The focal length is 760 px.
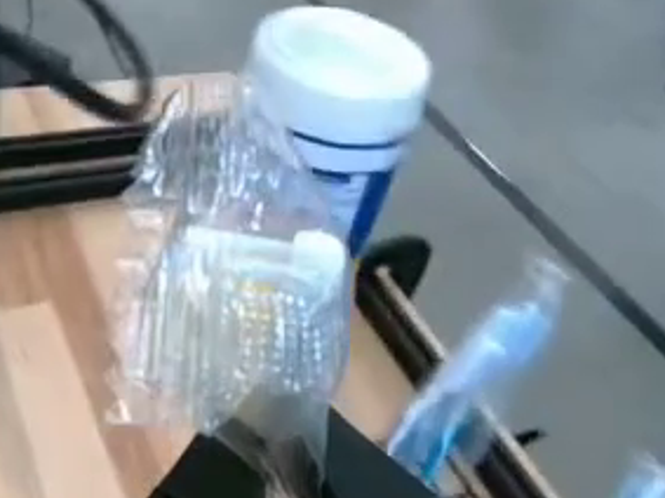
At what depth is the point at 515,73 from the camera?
310.1 centimetres

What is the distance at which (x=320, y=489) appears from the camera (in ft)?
0.267

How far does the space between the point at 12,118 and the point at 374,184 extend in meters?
0.383

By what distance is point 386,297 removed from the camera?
23.82 inches

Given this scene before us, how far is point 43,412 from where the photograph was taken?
0.457 metres

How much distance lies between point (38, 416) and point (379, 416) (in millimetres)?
230

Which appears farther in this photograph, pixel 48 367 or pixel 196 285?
pixel 48 367

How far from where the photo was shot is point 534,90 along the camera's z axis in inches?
118.74

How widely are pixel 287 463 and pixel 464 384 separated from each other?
27.8cm

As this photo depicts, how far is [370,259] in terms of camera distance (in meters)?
0.607

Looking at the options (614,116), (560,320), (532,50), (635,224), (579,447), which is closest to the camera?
(579,447)

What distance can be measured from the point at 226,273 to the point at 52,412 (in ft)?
1.360

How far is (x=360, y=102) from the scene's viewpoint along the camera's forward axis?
0.428 metres

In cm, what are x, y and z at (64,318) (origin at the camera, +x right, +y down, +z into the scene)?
(-19.1, 4.9, 51.9)

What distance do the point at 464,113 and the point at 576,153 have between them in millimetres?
390

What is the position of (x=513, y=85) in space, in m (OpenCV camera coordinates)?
(0.647, -0.596, 3.009)

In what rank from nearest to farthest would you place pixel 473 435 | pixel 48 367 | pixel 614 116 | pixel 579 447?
pixel 473 435
pixel 48 367
pixel 579 447
pixel 614 116

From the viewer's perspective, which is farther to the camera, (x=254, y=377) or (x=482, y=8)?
(x=482, y=8)

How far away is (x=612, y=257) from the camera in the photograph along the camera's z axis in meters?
2.327

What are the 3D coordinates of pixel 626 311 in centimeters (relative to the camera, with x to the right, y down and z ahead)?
(75.7, 16.9, 215.4)

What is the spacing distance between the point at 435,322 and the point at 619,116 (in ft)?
4.944

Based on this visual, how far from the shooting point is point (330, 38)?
0.460m

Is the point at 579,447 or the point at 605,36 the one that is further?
the point at 605,36
